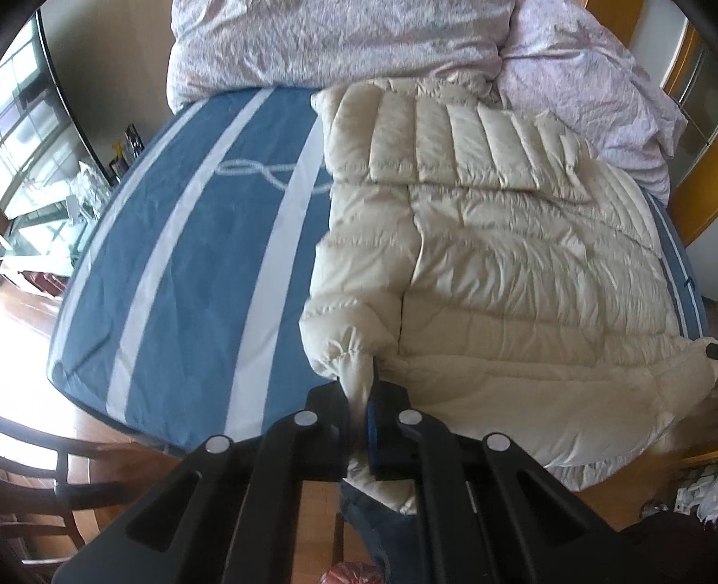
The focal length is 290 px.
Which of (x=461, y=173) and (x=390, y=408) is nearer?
(x=390, y=408)

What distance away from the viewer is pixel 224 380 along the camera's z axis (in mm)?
198

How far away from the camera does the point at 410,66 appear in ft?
1.160

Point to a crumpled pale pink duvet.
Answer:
(349, 36)

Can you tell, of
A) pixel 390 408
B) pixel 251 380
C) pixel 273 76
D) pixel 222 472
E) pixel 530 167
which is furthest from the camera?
pixel 273 76

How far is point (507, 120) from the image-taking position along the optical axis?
0.288 m

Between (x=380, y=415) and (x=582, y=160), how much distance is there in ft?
1.375

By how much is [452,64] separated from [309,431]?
1.724ft

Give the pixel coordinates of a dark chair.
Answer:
[43, 477]

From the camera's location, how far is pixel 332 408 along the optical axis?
8.5cm

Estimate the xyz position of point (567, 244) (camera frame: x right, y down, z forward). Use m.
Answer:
(0.218, -0.050, 0.239)

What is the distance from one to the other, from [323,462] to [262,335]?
0.540ft

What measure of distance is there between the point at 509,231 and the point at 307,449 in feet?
0.822

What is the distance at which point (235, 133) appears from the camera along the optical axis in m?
0.334

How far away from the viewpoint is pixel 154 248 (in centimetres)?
24.6

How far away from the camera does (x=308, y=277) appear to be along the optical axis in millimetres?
238

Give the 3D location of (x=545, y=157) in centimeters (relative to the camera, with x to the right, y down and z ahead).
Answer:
(22.8, -16.4, 26.7)

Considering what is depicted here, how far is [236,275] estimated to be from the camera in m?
0.237

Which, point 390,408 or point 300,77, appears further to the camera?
point 300,77
